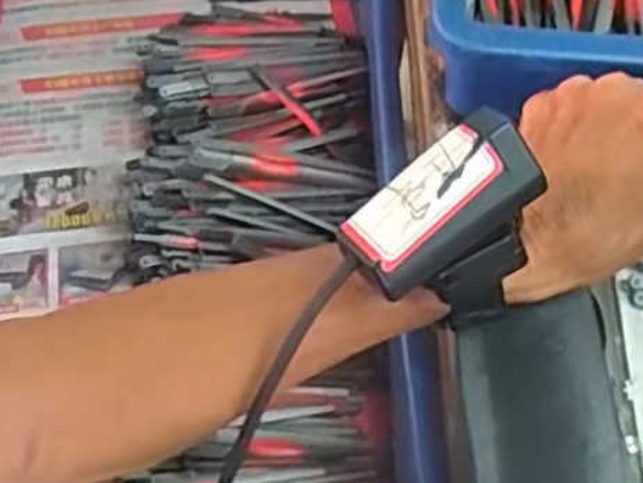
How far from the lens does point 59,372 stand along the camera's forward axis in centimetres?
28.2

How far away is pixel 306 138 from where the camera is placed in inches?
19.32

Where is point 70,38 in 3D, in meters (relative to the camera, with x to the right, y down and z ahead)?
(-0.163, -0.133, 0.559)

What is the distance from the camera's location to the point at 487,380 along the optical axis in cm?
34.9

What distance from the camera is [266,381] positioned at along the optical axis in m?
0.31

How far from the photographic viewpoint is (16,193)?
1.677 ft

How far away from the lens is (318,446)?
1.443 feet

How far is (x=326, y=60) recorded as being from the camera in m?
0.53

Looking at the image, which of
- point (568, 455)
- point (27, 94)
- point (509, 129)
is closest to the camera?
point (509, 129)

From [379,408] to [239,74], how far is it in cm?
20.4

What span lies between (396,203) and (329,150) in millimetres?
204

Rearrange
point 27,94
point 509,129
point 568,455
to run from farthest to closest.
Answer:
point 27,94 > point 568,455 > point 509,129

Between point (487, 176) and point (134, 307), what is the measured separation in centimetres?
12.8

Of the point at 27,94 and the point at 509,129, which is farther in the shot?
the point at 27,94

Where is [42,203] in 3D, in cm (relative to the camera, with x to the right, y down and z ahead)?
(-16.2, -2.3, 50.9)

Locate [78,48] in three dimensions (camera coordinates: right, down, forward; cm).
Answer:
(-15.7, -12.6, 55.6)

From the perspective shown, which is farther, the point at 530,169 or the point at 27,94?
the point at 27,94

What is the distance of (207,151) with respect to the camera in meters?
0.46

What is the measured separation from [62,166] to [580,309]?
31.5 centimetres

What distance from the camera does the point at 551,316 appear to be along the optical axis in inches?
14.28

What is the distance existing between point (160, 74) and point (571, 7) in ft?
0.78

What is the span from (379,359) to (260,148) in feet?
0.43
